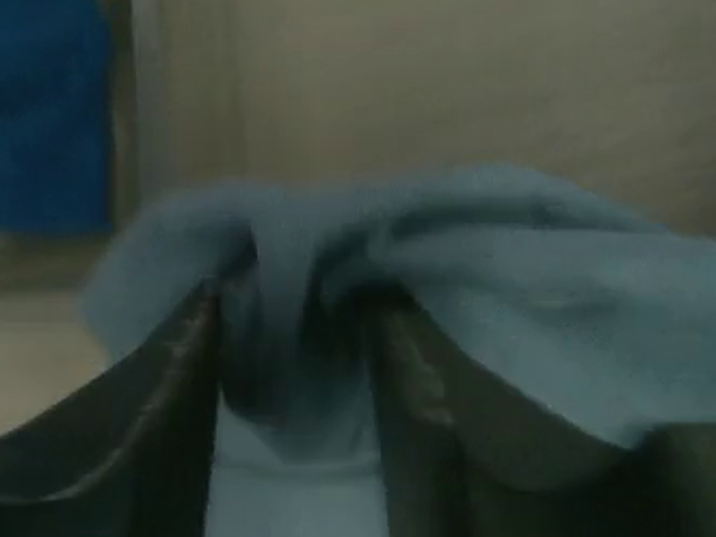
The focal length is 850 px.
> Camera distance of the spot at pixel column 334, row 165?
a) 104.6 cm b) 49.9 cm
b) 49.9 cm
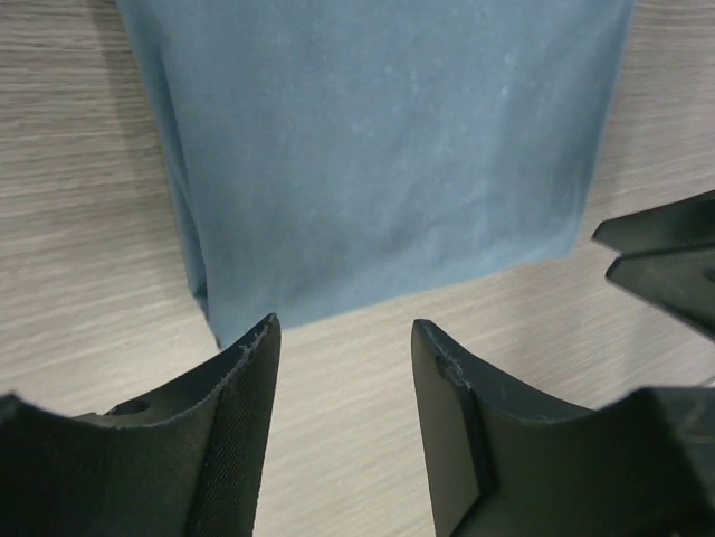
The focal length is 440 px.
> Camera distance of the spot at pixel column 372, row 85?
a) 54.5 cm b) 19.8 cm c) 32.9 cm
b) 19.8 cm
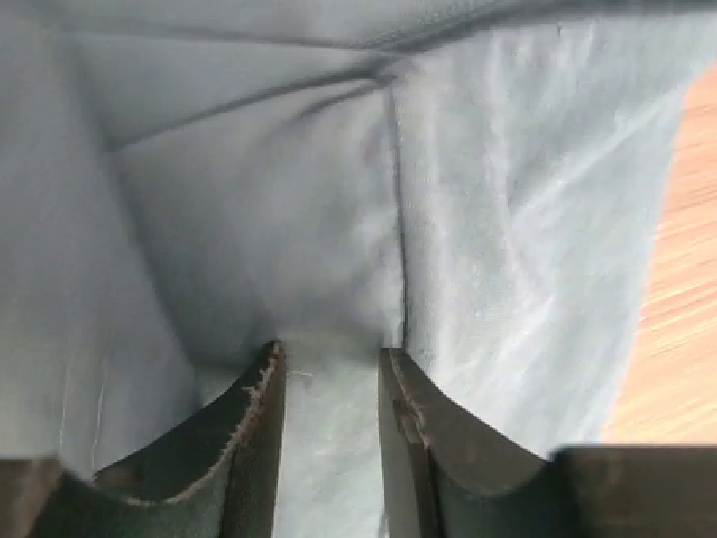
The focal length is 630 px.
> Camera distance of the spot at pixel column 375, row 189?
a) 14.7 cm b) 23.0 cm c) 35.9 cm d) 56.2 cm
a) 14.7 cm
